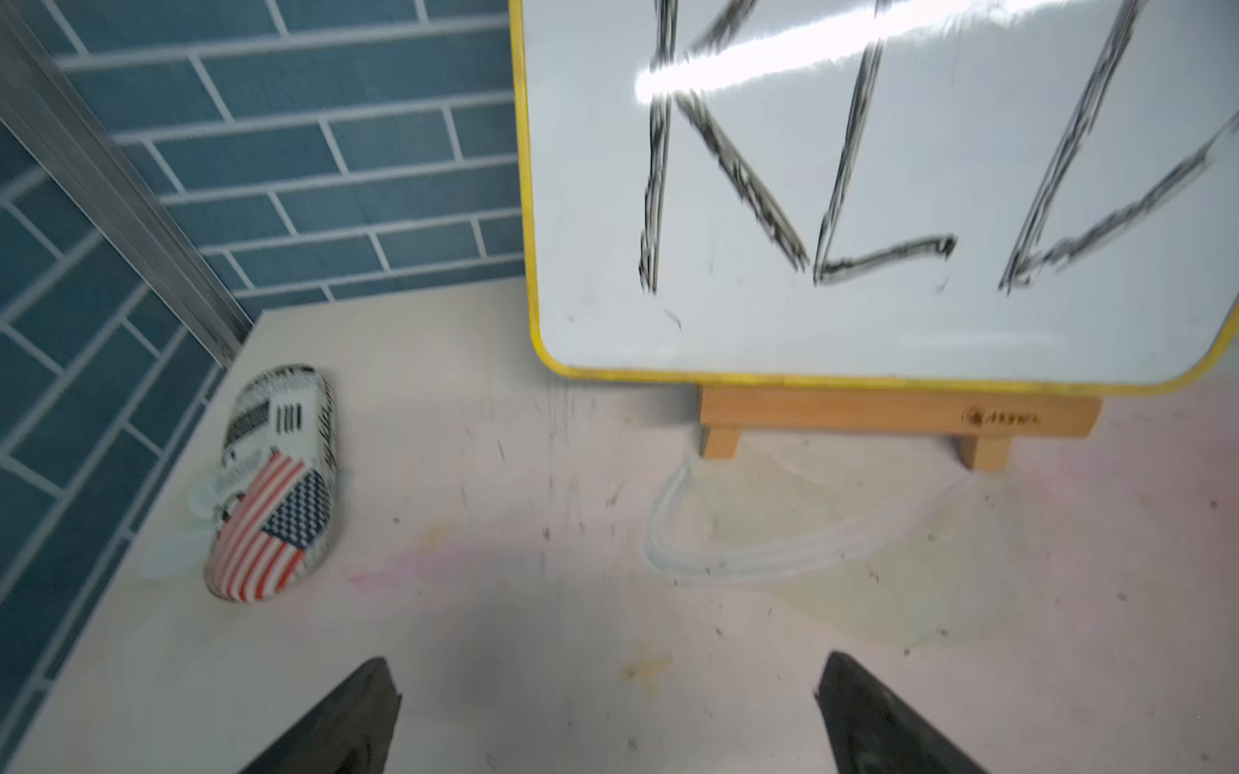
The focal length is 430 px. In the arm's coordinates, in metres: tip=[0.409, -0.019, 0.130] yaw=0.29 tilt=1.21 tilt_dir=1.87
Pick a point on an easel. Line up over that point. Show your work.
Easel: at (899, 416)
Spot straight below the gripper: (615, 743)
Gap right in the picture ≈ 0.145 m
Gap up in the picture ≈ 0.119 m
Picture right, in the arm's axes = (cos(yaw), sin(yaw)) = (cos(0.29), sin(0.29)) = (0.958, 0.286)
Picture up, in the arm's axes = (-sin(yaw), cos(yaw)) = (-0.286, 0.958)
Move = gap right * picture right + gap up * picture up = 0.145 * (0.958, 0.286) + 0.119 * (-0.286, 0.958) = (0.105, 0.155) m
Target = tip + move = (0.409, -0.019) + (0.105, 0.155) = (0.514, 0.136) m
Length of the move = sqrt(0.105^2 + 0.155^2) = 0.187 m
Lined up before moving (within 0.02 m)? 0.187 >= 0.02, so no
